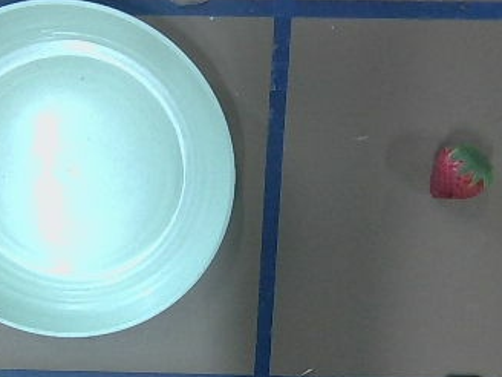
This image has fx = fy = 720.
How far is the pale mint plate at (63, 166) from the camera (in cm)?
42.4
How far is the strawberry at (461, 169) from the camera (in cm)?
42.7
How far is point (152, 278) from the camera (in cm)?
43.8
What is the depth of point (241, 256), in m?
0.446
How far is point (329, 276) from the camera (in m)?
0.448
